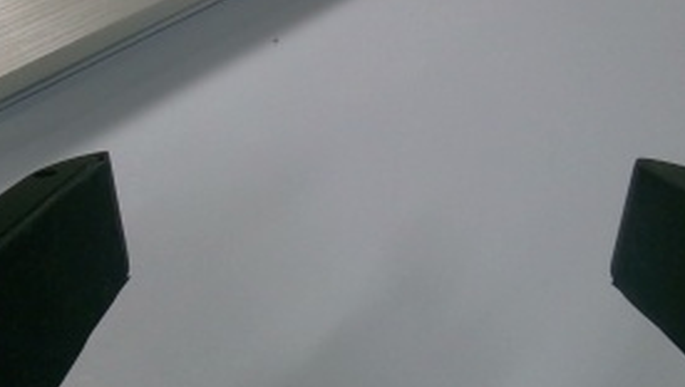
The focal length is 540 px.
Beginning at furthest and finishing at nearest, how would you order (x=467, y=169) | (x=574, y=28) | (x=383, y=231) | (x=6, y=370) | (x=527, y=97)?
(x=574, y=28)
(x=527, y=97)
(x=467, y=169)
(x=383, y=231)
(x=6, y=370)

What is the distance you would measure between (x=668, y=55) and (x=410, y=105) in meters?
0.14

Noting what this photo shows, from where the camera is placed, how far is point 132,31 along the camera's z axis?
239 millimetres

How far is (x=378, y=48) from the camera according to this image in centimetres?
25.2

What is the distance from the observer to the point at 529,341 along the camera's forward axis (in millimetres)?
166

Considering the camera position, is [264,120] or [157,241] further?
[264,120]

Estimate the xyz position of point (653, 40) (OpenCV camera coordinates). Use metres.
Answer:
(0.155, -0.076, 0.268)

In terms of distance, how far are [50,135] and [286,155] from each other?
0.306 feet

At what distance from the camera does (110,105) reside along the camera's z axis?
22.0 cm

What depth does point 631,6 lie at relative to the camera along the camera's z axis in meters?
0.29

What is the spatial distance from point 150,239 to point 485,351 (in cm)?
11.4

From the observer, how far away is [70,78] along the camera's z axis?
0.23 metres

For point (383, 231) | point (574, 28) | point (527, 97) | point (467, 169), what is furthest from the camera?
point (574, 28)

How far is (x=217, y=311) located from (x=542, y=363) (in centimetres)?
9.9

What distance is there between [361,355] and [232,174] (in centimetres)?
8.3

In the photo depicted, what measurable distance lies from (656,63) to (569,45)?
1.60 inches

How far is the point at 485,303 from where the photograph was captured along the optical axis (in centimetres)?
17.3

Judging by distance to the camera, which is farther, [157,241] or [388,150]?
[388,150]

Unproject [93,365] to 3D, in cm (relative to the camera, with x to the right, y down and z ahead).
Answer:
(-7.2, 5.0, 15.2)

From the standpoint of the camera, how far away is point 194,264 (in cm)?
17.5

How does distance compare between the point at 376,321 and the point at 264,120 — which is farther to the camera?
the point at 264,120

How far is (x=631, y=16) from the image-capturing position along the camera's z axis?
28.1 centimetres

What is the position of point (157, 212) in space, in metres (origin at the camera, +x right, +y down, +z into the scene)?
(-0.065, 0.007, 0.188)
